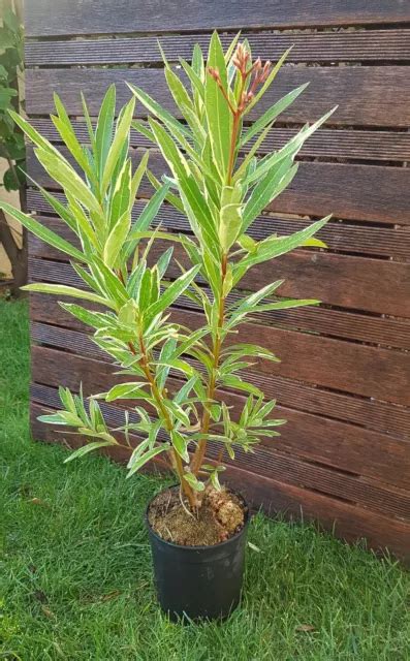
the soil in pot at pixel (x=199, y=525) size along longest axis (centimeters): 17
width across the black plastic pot at pixel (x=198, y=575) (centimeters): 16
real length of the pot rim (centimeters): 17
